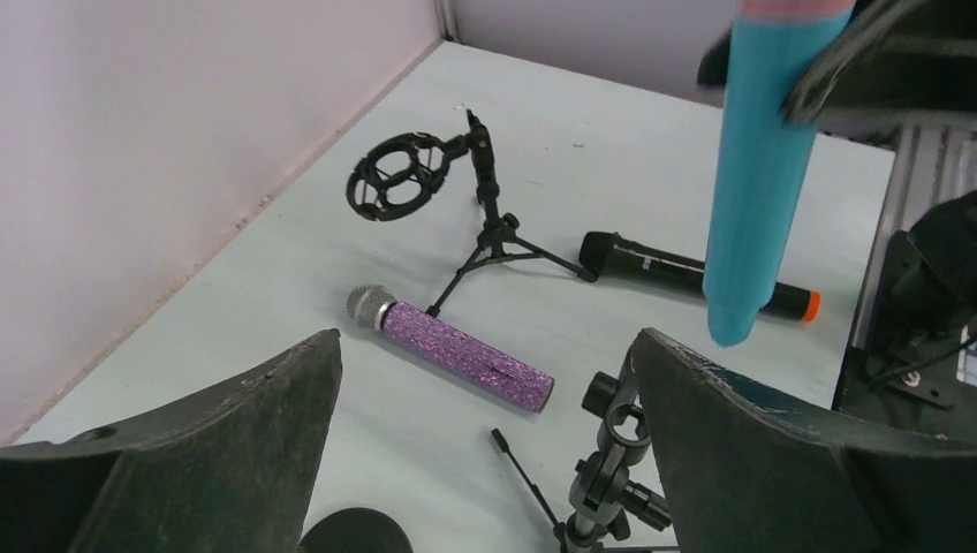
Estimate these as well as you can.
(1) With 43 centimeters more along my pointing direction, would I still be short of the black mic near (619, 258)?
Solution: no
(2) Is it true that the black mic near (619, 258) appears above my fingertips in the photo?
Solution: Yes.
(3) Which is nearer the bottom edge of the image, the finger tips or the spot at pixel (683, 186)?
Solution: The finger tips are nearer the bottom of the image than the spot at pixel (683, 186).
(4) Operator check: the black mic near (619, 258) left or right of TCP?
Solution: From what I can see, right.
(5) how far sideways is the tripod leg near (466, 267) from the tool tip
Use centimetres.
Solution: About 2.7 centimeters left, I think.
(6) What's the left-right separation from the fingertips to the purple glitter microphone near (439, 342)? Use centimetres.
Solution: From here, 5.1 centimeters left.
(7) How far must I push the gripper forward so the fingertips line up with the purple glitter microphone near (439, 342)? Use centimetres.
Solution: The purple glitter microphone near (439, 342): 19.1 centimeters.
